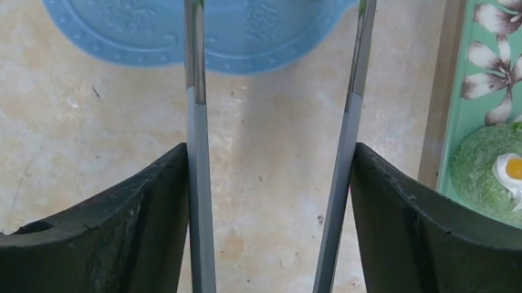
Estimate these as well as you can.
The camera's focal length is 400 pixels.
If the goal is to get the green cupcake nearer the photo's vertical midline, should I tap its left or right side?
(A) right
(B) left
A
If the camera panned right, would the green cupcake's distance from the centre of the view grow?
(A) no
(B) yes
A
